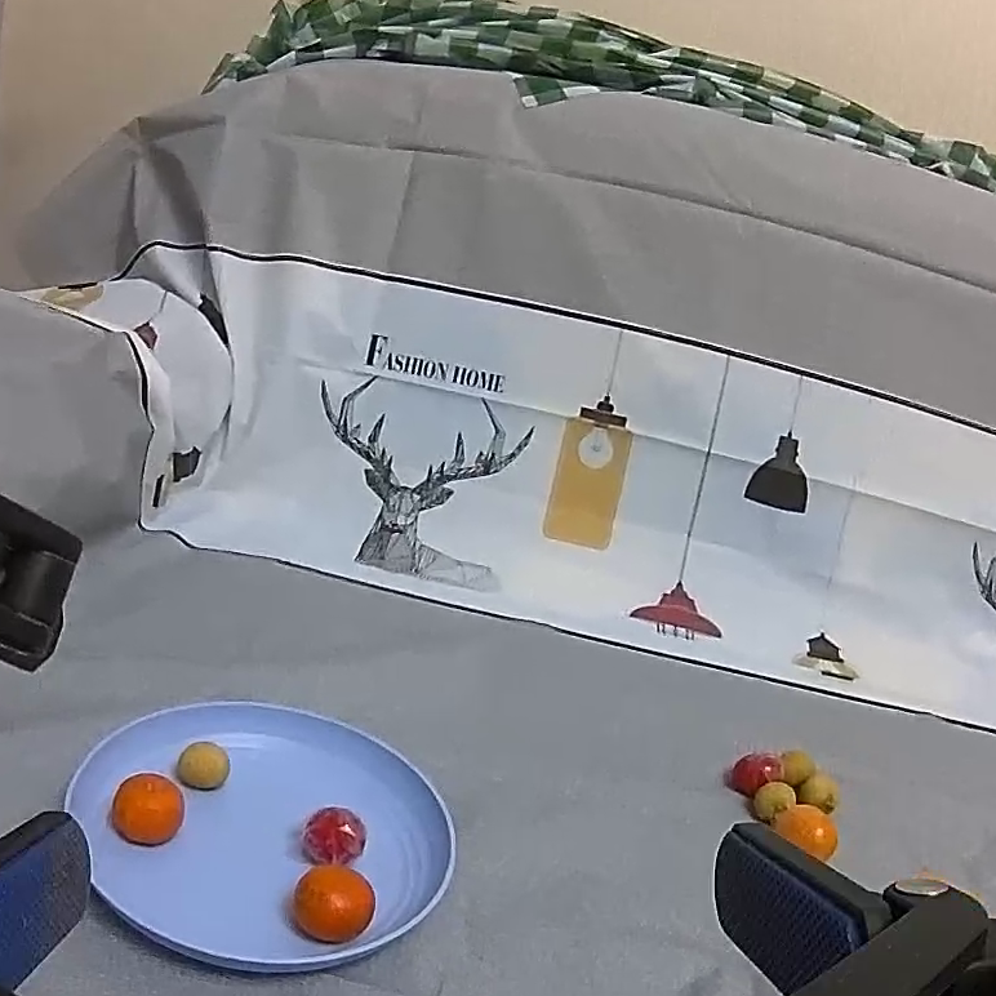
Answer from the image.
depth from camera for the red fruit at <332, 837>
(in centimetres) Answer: 47.1
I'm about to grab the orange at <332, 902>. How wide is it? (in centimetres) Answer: 3.8
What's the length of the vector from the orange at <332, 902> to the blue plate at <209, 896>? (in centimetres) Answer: 6.3
